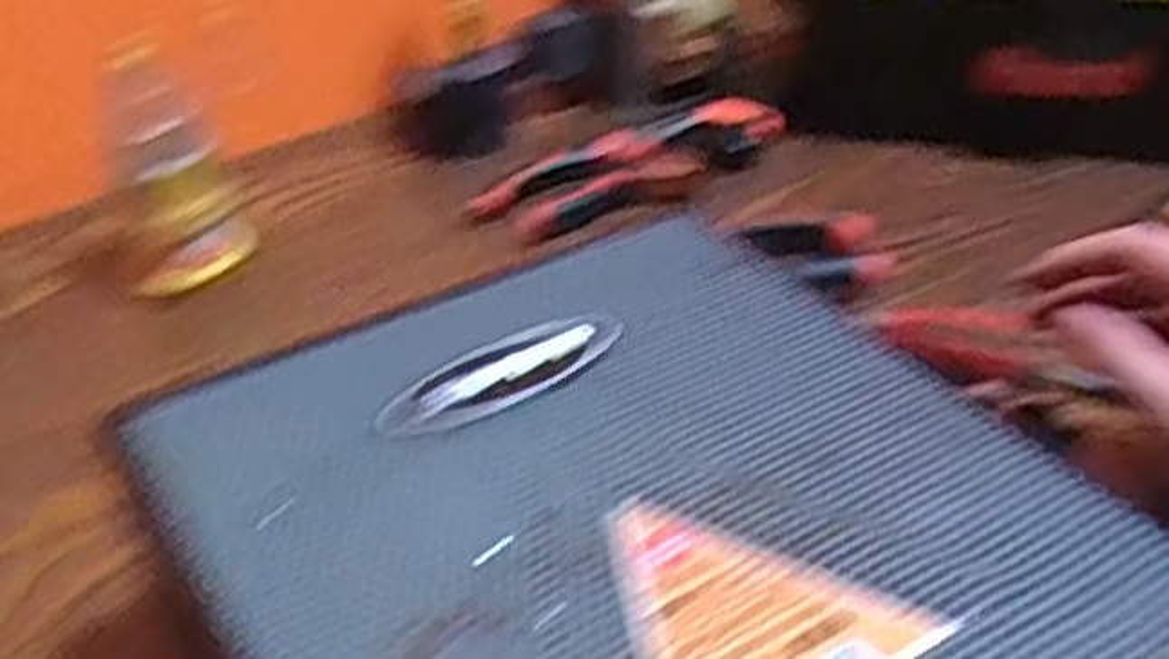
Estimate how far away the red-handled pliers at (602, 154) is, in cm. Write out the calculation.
Edge pixels: (468, 204), (783, 114)
True size across the view ≈ 17.2 cm
Apparent size = √((783 − 468)² + (204 − 114)²) = 328 px
Focal length ≈ 1240 px
Depth = focal length × true size ÷ apparent size = 1240 × 17.2 ÷ 328 = 65.0 cm
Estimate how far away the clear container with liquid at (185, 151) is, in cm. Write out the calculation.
Edge pixels: (148, 35), (199, 286)
True size across the view ≈ 12.0 cm
Apparent size = √((199 − 148)² + (286 − 35)²) = 256 px
Depth = focal length × true size ÷ apparent size = 1240 × 12.0 ÷ 256 = 58.1 cm
